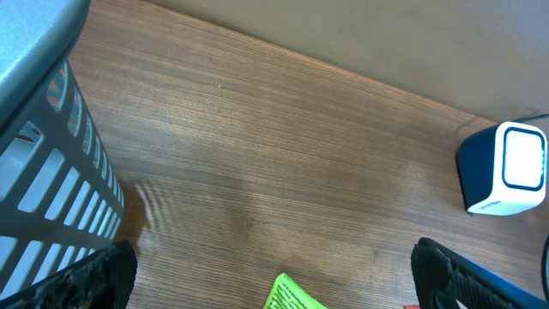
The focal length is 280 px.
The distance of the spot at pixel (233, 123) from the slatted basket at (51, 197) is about 26.0 centimetres.
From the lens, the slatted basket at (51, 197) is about 14.0 centimetres away.
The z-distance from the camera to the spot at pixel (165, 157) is 34.6 centimetres.
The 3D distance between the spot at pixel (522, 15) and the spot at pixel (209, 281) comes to 48.6 centimetres.
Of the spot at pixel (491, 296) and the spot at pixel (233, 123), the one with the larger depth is the spot at pixel (233, 123).
